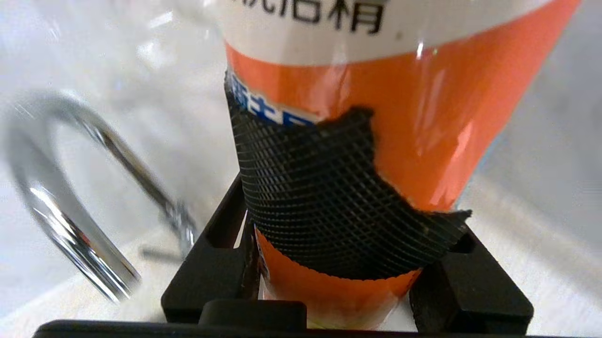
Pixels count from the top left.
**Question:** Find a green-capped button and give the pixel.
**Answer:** No green-capped button in view

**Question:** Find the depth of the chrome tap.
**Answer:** 0.396 metres

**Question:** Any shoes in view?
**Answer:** No

